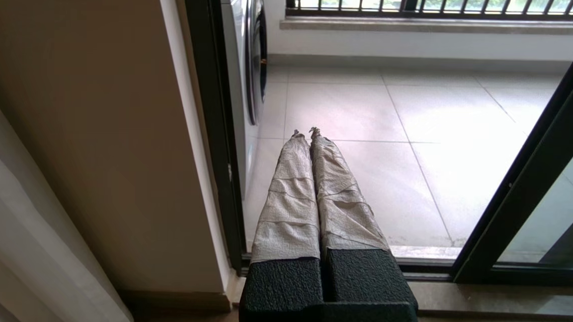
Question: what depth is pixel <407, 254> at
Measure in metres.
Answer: 1.185

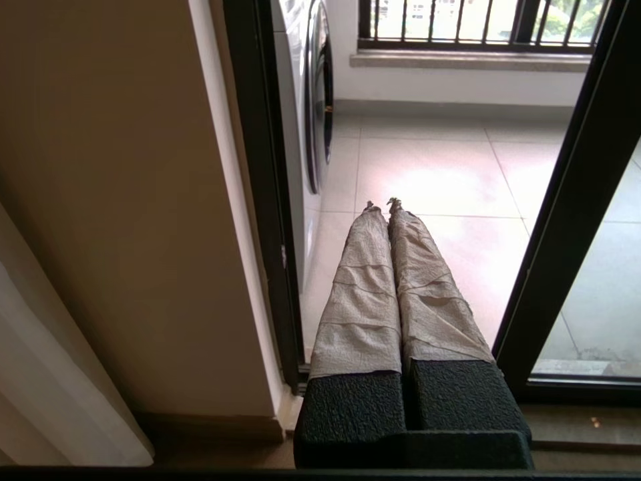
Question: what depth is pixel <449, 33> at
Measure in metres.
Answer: 2.420

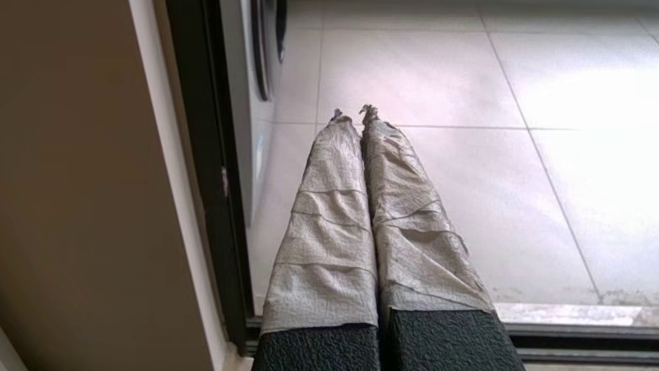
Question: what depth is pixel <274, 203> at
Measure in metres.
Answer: 1.523

